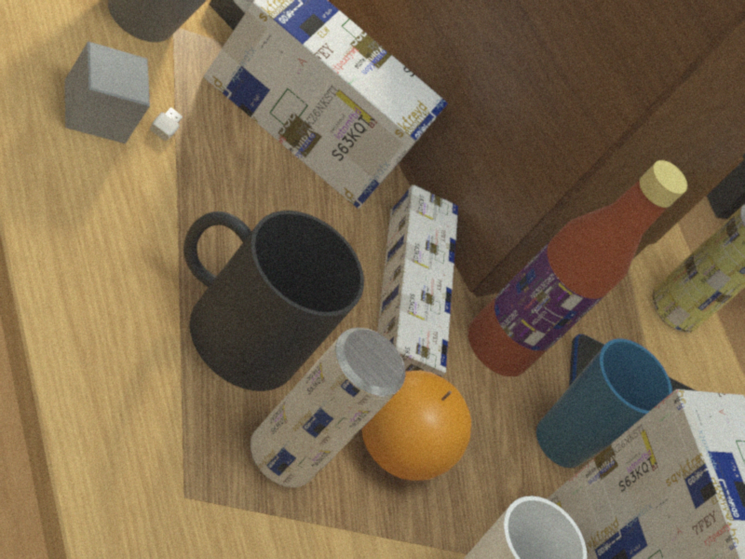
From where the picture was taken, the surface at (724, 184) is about 3.32m away.
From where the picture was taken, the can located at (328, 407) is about 1.16m away.
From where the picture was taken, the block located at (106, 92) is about 1.29m away.
